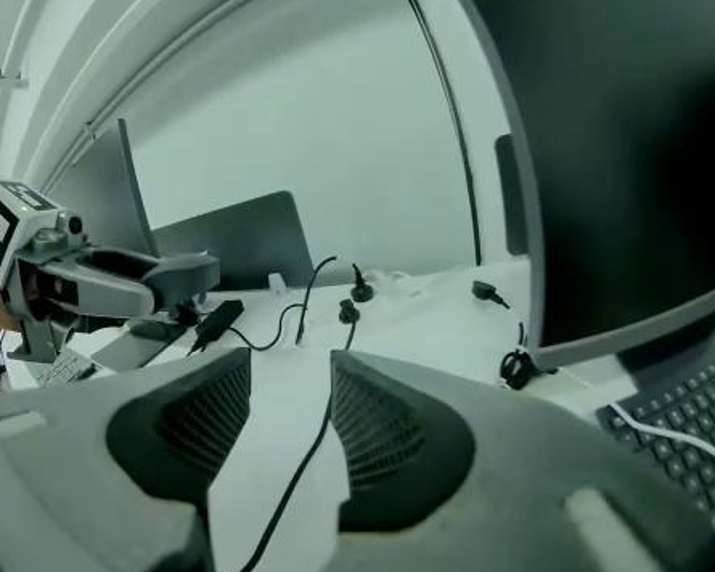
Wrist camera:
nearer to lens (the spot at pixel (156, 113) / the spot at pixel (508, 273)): The spot at pixel (508, 273).
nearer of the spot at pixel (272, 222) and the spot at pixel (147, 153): The spot at pixel (272, 222).
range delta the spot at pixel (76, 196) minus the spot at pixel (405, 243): -51.7cm.
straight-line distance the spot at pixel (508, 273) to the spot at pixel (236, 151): 85.9cm.
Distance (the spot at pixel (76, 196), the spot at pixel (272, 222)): 43.7cm.
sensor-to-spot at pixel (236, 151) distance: 68.0cm.
